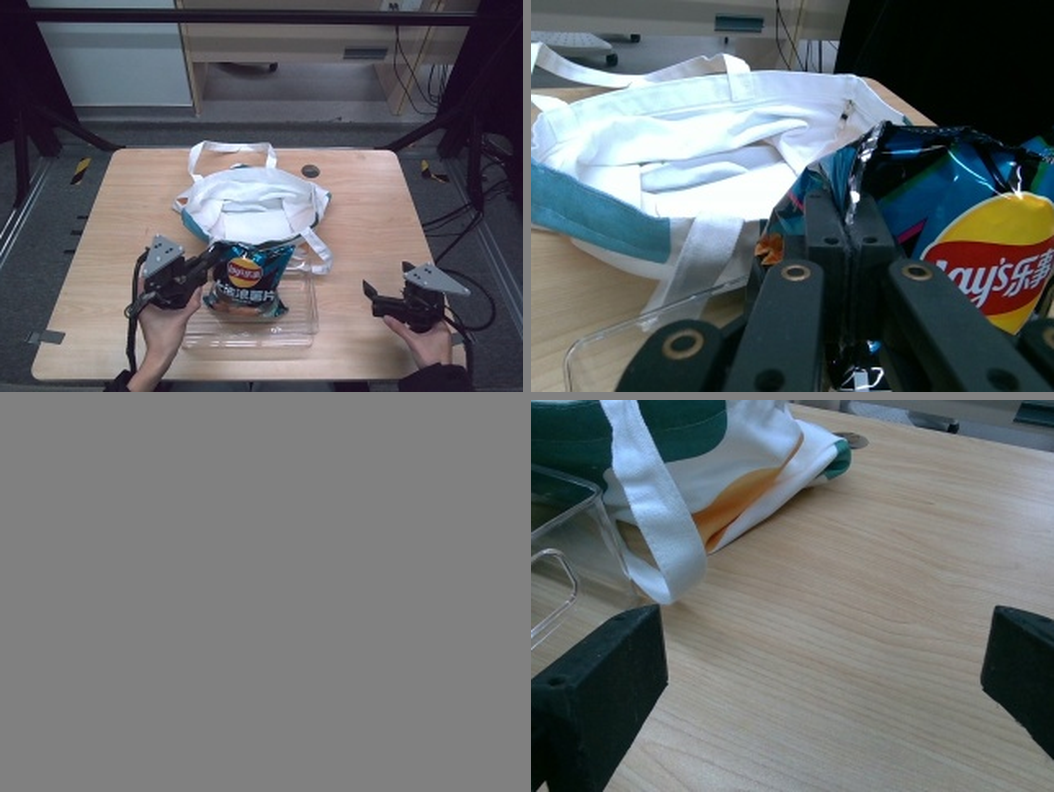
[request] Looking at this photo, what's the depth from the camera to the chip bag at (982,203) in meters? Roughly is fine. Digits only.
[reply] 0.11
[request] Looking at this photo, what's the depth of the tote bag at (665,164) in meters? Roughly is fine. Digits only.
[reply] 0.34
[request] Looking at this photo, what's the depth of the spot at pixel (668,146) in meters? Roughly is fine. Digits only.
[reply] 0.35
